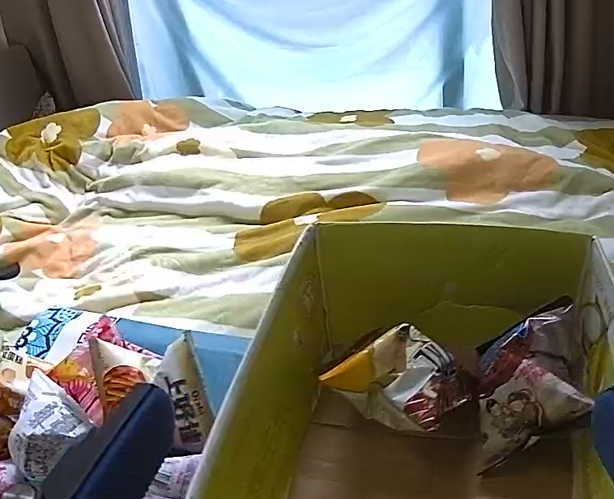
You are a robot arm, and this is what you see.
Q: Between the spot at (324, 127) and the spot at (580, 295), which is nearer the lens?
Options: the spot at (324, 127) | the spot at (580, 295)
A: the spot at (580, 295)
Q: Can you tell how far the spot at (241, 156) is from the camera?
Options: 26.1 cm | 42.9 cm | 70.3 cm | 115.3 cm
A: 115.3 cm
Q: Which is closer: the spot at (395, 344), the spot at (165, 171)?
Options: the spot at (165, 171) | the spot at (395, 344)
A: the spot at (395, 344)
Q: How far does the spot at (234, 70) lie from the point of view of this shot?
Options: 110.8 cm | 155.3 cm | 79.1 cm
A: 155.3 cm
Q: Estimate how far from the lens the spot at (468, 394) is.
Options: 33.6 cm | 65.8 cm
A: 33.6 cm
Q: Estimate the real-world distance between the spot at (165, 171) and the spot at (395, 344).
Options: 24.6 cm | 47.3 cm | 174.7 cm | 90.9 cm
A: 90.9 cm
